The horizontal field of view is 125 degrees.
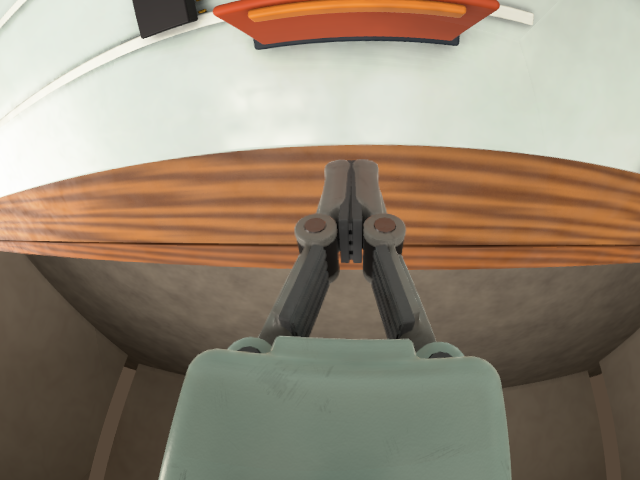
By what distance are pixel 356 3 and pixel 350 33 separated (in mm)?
67

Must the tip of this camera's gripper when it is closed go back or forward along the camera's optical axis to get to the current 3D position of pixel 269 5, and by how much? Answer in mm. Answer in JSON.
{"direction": "back", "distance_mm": 32}

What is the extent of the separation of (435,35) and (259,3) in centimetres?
11.6

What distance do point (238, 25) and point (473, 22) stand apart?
4.97 inches

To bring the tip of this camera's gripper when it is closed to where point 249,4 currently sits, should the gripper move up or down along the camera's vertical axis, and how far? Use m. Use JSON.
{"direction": "up", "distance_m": 0.086}

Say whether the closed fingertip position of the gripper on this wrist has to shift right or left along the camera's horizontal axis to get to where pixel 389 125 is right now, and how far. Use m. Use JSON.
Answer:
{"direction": "right", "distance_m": 0.048}

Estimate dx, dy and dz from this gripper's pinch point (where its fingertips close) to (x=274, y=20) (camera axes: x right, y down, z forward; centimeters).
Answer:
(-3.9, -9.6, -1.0)

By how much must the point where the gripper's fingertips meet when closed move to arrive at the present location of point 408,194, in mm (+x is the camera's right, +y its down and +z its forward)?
(88, -33, 196)

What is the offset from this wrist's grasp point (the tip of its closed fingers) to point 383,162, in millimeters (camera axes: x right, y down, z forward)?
(54, -63, 170)

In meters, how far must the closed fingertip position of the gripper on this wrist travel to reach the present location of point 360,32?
0.115

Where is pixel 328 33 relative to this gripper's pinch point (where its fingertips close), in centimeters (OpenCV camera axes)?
(-0.9, -11.3, 2.3)

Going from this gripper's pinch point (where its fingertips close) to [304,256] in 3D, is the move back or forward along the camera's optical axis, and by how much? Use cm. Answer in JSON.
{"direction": "back", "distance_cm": 3.9}

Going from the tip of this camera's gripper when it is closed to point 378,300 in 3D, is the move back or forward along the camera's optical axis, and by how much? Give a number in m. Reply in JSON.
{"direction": "back", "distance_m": 0.033}

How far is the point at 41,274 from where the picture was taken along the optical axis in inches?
98.54

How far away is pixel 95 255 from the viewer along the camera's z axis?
0.486m

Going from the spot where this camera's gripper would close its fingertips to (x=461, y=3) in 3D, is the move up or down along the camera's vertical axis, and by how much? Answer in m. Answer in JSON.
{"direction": "up", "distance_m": 0.086}

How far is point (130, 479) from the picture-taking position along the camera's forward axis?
277.5 cm

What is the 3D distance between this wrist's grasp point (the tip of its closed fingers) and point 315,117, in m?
0.146

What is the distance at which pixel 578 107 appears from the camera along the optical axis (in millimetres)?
190

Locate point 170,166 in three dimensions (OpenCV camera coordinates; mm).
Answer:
(-188, -93, 330)
